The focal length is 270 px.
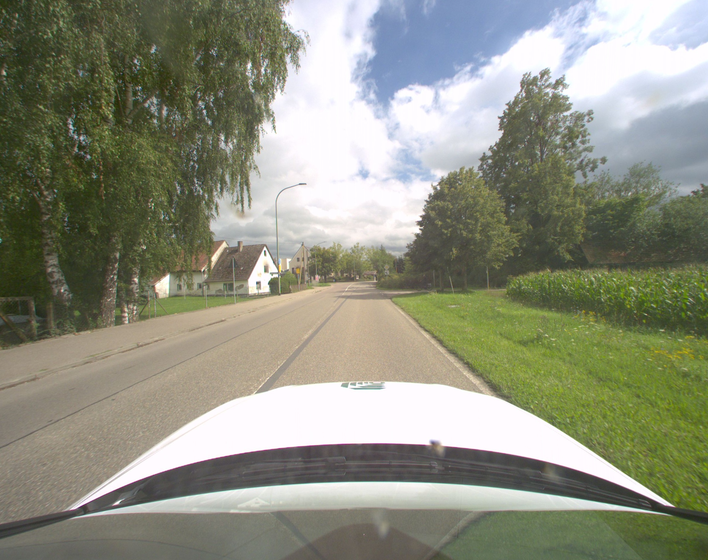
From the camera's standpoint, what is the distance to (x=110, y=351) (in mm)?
6004

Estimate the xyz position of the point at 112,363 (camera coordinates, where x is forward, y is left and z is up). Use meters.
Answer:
(5.43, 4.75, -1.62)

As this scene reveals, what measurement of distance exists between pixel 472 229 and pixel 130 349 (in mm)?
19243

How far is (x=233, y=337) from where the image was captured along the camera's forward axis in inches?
297

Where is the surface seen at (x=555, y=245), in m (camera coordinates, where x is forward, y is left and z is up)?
(27.20, -20.62, 3.45)

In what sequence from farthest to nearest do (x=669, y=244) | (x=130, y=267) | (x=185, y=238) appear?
(x=669, y=244) → (x=185, y=238) → (x=130, y=267)

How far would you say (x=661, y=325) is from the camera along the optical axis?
25.3 feet

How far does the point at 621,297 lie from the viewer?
869 cm

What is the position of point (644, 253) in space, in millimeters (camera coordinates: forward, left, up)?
(25541, -28130, 2473)

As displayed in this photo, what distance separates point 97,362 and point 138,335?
7.95 feet

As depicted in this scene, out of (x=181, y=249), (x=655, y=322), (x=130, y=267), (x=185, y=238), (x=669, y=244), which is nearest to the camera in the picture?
(x=655, y=322)

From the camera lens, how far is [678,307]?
6.92m

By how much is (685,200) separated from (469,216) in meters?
28.2

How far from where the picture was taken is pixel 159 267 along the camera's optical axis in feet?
36.3

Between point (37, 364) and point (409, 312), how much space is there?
10550mm

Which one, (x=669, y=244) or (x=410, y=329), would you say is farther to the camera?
(x=669, y=244)

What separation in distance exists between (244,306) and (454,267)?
1456 cm

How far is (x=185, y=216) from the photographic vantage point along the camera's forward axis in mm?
12714

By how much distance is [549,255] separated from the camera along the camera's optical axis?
29.5 meters

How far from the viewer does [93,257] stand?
27.4 feet

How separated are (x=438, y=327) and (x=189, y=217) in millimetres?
11432

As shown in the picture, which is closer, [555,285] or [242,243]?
[555,285]

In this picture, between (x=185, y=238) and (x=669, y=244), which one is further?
(x=669, y=244)
